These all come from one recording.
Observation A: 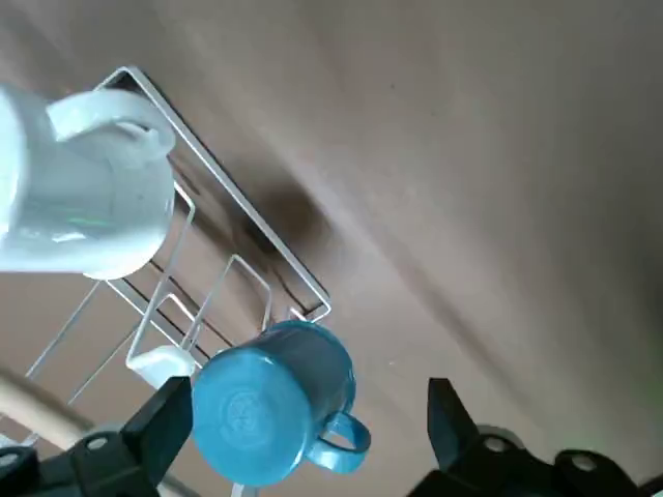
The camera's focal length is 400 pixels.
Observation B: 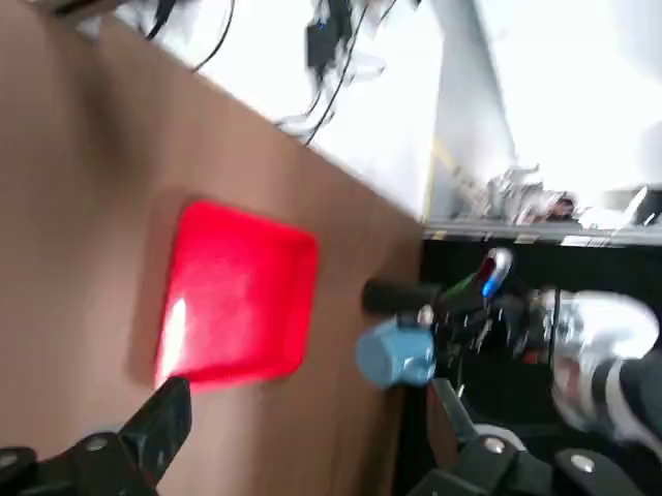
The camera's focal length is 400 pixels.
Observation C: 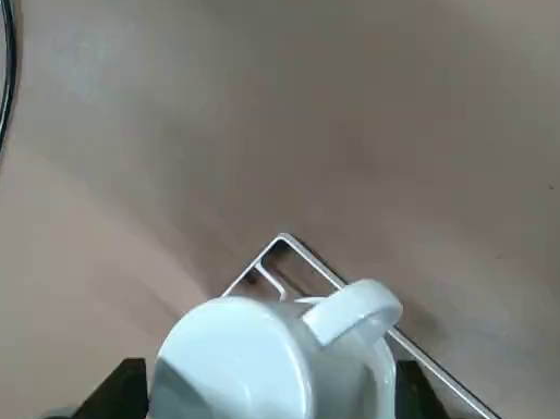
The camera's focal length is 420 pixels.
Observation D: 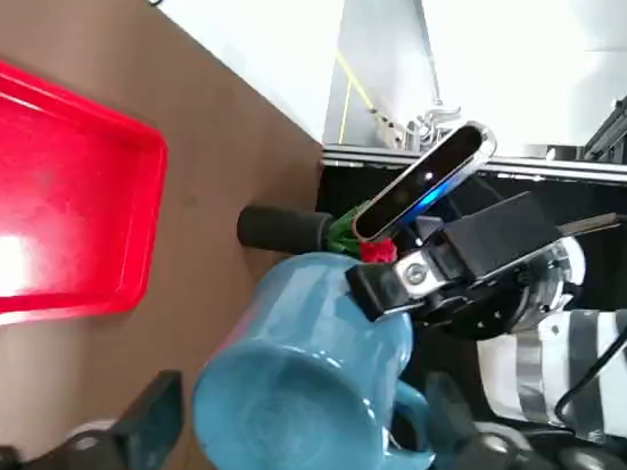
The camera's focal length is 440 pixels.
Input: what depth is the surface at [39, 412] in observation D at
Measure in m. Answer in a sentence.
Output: It's roughly 0.56 m from the lens.
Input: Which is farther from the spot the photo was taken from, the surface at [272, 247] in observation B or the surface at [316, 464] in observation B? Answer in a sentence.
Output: The surface at [316, 464] in observation B is deeper.
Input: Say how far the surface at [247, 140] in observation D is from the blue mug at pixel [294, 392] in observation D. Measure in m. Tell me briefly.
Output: Around 0.82 m, point to point.
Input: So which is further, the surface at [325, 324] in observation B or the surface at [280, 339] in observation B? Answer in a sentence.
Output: The surface at [325, 324] in observation B is farther.
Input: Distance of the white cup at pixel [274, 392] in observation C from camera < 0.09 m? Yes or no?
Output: No.
